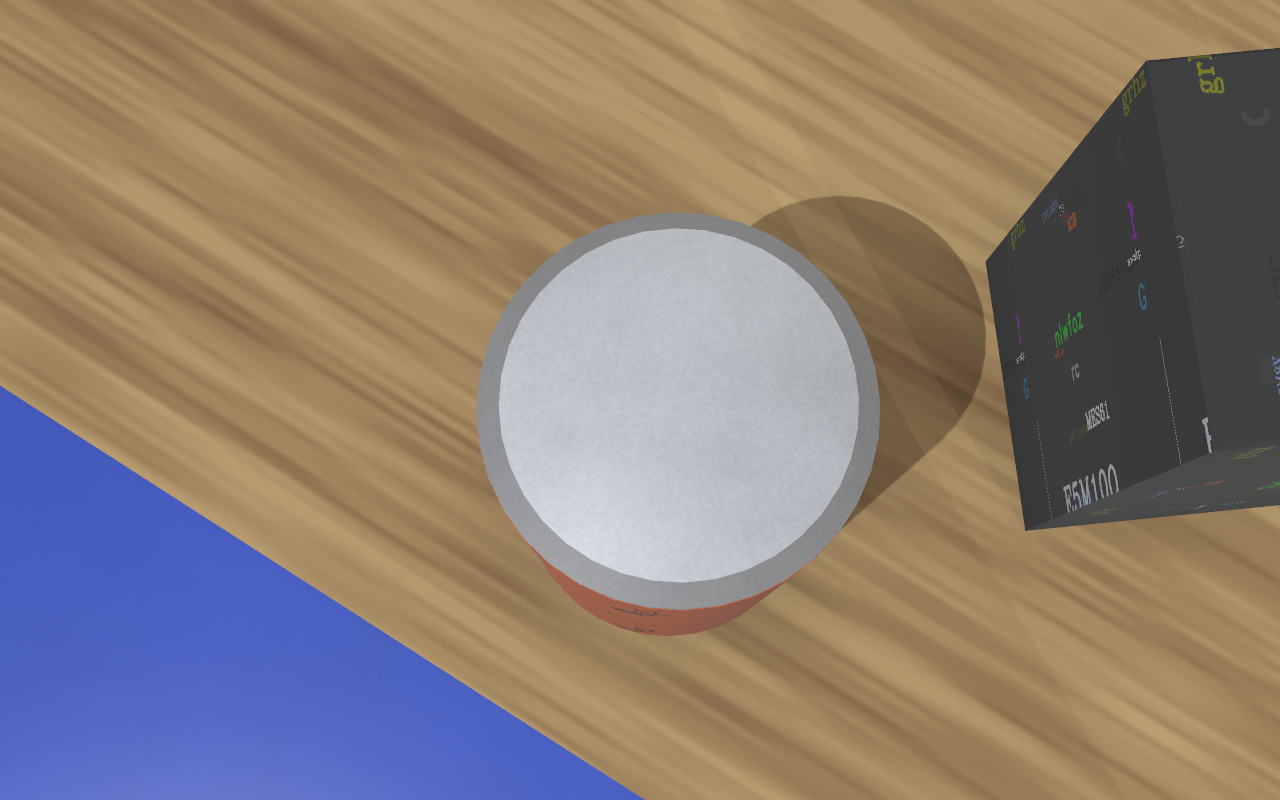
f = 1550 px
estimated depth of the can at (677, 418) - 248 mm
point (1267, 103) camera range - 256 mm
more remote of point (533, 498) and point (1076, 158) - point (1076, 158)
